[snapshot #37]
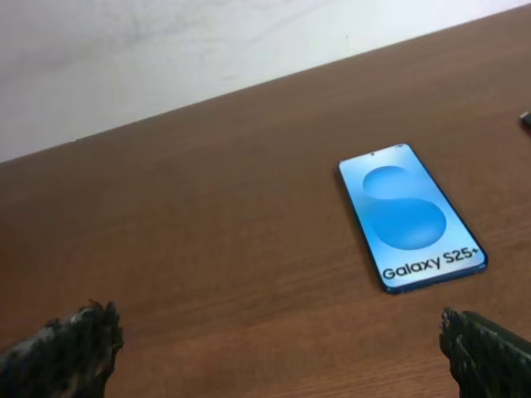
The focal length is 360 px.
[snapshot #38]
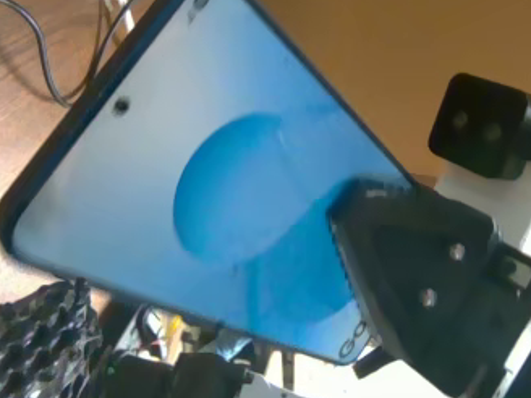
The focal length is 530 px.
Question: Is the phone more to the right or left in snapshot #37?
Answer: right

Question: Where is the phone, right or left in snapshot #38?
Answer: left

